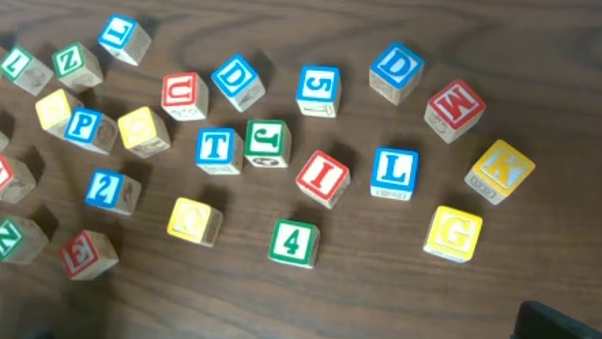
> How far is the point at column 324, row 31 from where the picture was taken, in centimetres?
39.8
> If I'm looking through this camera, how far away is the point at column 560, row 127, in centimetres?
34.4
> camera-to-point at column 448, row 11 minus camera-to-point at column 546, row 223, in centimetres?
5.9
